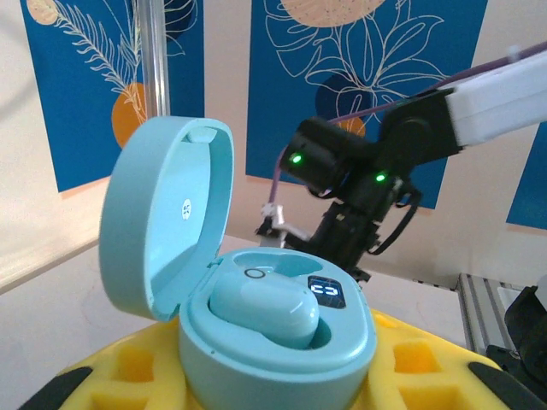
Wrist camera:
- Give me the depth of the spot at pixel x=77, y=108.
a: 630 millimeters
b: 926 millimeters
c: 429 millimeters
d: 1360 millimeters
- a: 630 millimeters
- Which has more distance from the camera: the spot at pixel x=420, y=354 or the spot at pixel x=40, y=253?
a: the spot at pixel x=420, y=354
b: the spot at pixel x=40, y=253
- b: the spot at pixel x=40, y=253
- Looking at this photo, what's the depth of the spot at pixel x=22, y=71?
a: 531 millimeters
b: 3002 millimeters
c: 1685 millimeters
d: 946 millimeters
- a: 531 millimeters
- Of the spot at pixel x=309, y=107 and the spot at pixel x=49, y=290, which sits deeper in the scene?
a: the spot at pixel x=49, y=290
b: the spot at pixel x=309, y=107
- b: the spot at pixel x=309, y=107
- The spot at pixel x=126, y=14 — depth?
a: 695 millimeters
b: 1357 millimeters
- a: 695 millimeters
